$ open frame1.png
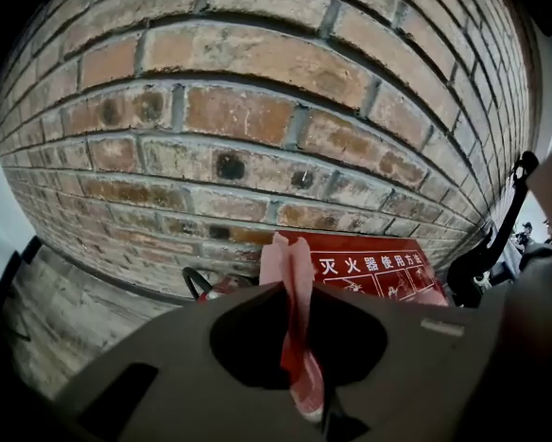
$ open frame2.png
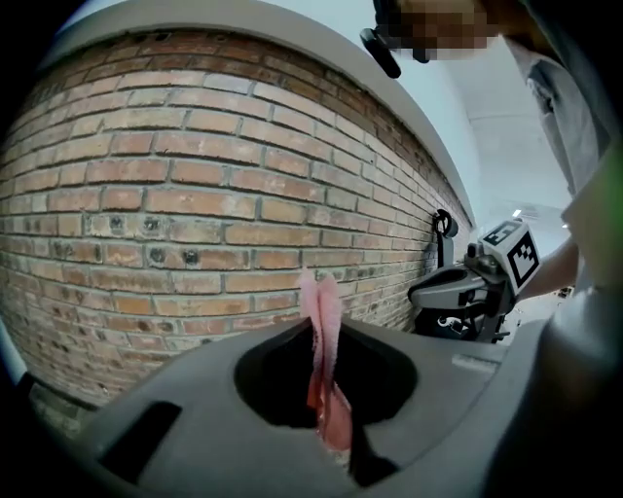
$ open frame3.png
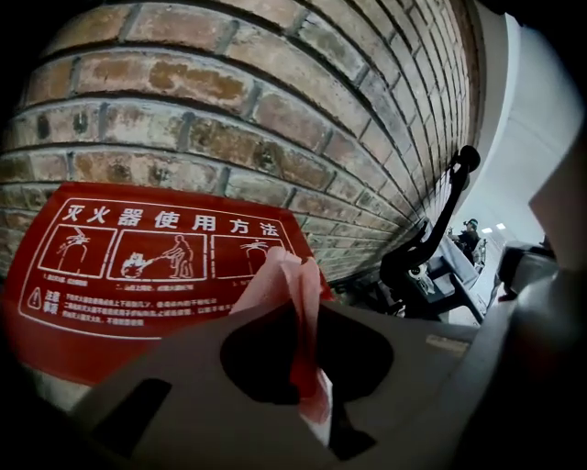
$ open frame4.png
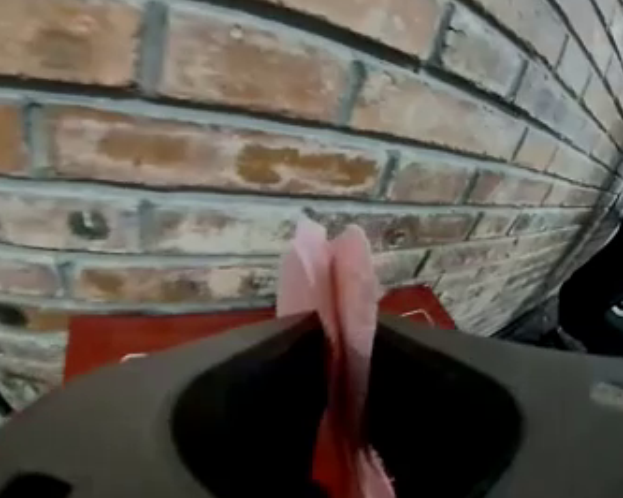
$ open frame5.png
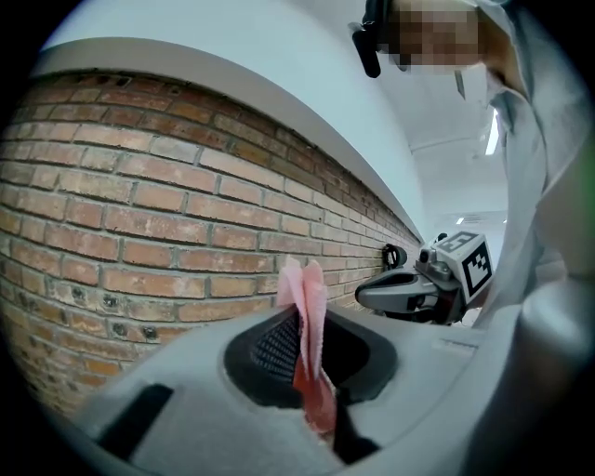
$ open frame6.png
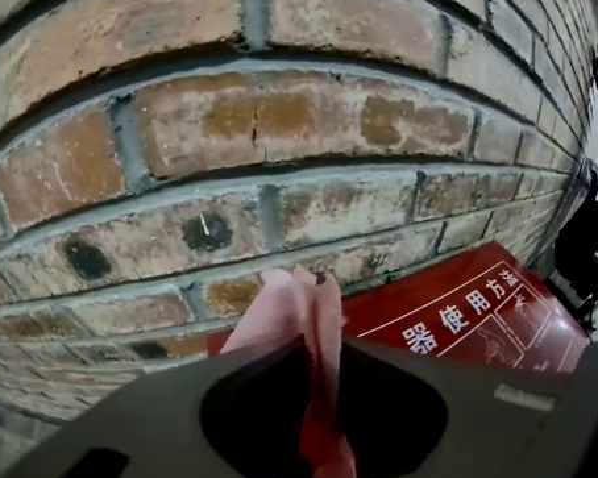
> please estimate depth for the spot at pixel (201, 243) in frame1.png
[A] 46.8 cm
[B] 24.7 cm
B
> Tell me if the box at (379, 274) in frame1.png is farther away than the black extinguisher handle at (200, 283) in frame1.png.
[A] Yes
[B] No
B
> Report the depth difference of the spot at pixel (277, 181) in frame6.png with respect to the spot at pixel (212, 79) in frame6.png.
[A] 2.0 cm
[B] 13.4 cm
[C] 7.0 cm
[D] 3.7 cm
D
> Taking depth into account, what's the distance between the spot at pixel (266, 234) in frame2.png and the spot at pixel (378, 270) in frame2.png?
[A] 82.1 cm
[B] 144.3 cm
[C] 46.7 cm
C
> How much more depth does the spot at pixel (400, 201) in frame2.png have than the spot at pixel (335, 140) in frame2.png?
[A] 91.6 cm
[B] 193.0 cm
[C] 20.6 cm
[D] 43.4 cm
C
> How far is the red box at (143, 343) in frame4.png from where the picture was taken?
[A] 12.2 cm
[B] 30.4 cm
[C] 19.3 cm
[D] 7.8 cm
C
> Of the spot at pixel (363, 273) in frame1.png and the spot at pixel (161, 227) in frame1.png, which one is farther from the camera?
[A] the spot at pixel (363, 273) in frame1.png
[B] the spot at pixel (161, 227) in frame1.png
B
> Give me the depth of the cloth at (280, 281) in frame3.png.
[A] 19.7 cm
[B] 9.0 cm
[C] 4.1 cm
B
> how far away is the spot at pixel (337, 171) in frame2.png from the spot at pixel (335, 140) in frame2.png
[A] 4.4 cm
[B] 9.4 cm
B
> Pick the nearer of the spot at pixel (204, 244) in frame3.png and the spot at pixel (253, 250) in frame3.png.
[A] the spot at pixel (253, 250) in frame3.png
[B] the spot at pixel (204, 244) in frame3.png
B
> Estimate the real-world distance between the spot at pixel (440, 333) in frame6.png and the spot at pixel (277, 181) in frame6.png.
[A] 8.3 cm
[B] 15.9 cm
B
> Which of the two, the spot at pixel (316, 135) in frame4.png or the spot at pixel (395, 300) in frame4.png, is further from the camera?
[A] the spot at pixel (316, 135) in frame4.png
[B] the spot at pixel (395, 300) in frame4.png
B
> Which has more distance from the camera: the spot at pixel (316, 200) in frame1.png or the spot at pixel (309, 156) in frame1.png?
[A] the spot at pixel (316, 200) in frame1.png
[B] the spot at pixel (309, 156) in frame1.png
A
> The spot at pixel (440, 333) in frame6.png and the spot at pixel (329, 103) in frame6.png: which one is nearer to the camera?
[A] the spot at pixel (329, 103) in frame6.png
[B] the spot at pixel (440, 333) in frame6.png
A
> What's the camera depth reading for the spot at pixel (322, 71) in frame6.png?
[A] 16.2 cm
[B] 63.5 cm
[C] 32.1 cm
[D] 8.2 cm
D
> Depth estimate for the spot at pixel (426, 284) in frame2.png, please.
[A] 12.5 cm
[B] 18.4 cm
B
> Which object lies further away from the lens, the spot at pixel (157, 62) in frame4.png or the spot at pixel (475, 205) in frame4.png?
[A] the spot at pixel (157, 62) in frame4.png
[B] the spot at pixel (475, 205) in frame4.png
B
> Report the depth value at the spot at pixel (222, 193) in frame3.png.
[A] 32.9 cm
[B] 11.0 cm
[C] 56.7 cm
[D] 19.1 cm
D
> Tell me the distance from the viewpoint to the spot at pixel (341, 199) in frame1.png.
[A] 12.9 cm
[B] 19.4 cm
B
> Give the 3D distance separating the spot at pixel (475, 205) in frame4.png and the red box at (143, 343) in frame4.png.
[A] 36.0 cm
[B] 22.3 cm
A
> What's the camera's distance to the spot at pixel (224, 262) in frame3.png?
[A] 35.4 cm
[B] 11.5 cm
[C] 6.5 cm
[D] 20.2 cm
B
